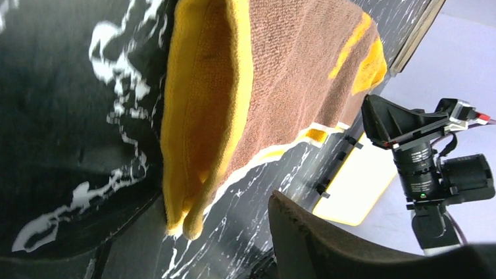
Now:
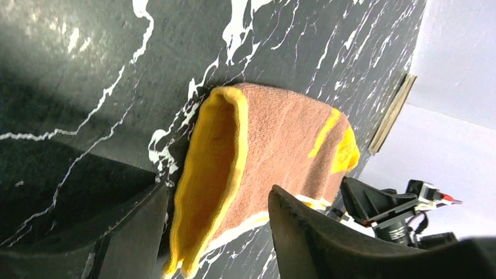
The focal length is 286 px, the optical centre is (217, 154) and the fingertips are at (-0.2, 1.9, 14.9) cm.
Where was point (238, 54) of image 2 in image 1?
out of view
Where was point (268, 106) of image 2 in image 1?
[280, 2]
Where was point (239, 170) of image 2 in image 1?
[243, 101]
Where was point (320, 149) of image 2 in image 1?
[342, 67]
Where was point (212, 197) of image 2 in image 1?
[211, 135]
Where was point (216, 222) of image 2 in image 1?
[220, 170]
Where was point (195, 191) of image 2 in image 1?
[187, 130]
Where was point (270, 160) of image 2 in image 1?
[284, 83]
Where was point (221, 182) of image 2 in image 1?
[221, 116]
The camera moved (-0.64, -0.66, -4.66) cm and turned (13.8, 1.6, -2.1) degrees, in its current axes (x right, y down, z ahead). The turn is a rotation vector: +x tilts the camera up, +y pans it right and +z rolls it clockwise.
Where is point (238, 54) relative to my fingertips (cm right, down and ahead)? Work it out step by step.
Same point in image 1: out of view, so can't triangulate
Depth ≈ 15.2 cm
Right of the camera = (x - centre x) × depth / focal length = (238 - 217) × 15.2 / 286 = 1.1 cm
Down from the camera = (y - centre y) × depth / focal length = (54 - 154) × 15.2 / 286 = -5.3 cm
From the fingertips = (right, down, depth) - fingertips = (1.1, -5.3, 15.2) - (-0.2, 1.9, 14.9) = (1.3, -7.2, 0.3) cm
If I closed now, would that point be between the fingertips? no
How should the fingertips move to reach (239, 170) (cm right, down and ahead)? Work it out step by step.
Same point in image 1: (243, 101)
Lens distortion: small
Without the rotation = (243, 101) rotated by (-13.8, -1.6, 2.1) degrees = (235, 171)
Disparity in x = 235 - 239 = -4 px, too small to triangulate
Depth ≈ 15.9 cm
Right of the camera = (x - centre x) × depth / focal length = (239 - 217) × 15.9 / 286 = 1.2 cm
Down from the camera = (y - centre y) × depth / focal length = (170 - 154) × 15.9 / 286 = 0.9 cm
From the fingertips = (right, down, depth) - fingertips = (1.2, 0.9, 15.9) - (-0.2, 1.9, 14.9) = (1.4, -1.0, 1.0) cm
If I closed now, would that point be between the fingertips? maybe
